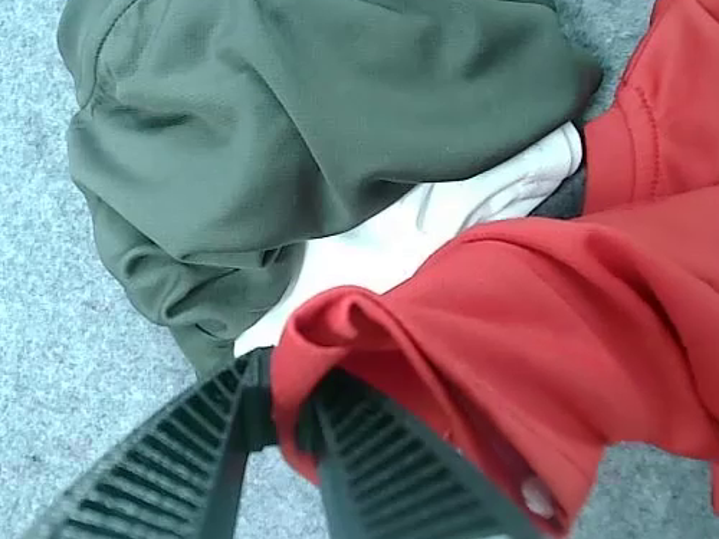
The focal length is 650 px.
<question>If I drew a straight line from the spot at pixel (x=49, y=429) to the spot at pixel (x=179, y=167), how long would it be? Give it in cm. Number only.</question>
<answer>16.7</answer>
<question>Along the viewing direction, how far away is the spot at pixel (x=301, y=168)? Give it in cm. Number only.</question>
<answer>22.3</answer>
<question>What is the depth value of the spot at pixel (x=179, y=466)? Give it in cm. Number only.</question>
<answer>9.5</answer>
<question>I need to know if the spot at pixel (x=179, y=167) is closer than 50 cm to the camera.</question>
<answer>yep</answer>
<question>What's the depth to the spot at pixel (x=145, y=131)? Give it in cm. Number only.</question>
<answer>25.2</answer>
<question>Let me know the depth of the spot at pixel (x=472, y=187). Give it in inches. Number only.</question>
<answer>9.5</answer>
